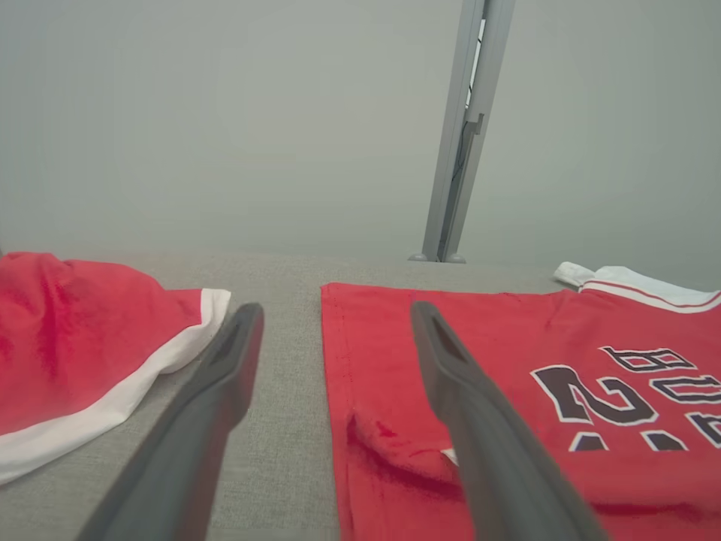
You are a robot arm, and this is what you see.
From the camera's point of view, which is nearer: the surface at (64,373) or the surface at (141,175)?
Answer:
surface at (64,373)
I'd like the distance from the camera to the surface at (327,427). I need it in centimeters. Number only.
Answer:
21.9
Tell me the distance between the camera and the surface at (359,502). I need it in centimeters. Number only.
Answer:
17.9
For this image, determine the depth of the surface at (504,227). I need it in centimeters. Number only.
Answer:
72.8
Which of these is closer to the viewer: the surface at (346,342) or the surface at (458,378)?
Answer:
surface at (458,378)
